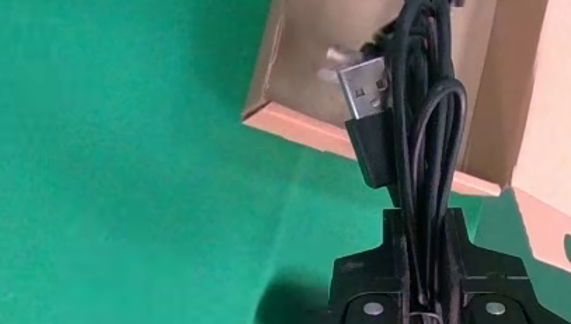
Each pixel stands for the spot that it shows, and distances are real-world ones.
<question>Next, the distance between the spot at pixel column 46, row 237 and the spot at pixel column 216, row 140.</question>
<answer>11.0 centimeters</answer>
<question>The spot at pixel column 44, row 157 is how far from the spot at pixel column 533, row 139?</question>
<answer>31.1 centimeters</answer>
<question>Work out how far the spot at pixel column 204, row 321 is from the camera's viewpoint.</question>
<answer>38.3 centimeters</answer>
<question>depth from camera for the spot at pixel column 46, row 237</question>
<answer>36.2 centimeters</answer>
